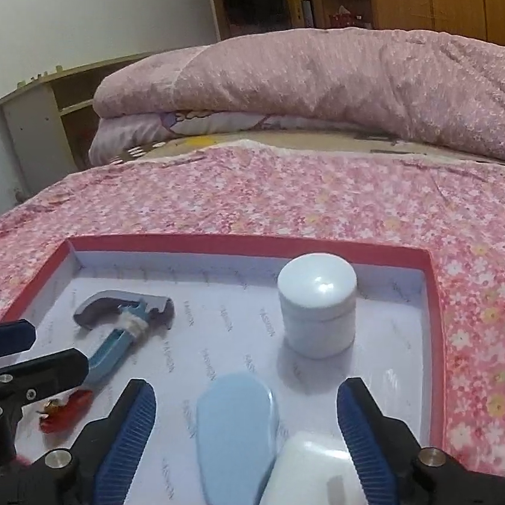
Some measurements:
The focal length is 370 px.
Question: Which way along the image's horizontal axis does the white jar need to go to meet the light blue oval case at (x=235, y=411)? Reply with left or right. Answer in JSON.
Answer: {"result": "left"}

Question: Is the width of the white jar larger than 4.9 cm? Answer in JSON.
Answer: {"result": false}

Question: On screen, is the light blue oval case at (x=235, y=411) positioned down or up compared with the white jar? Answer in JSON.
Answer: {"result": "down"}

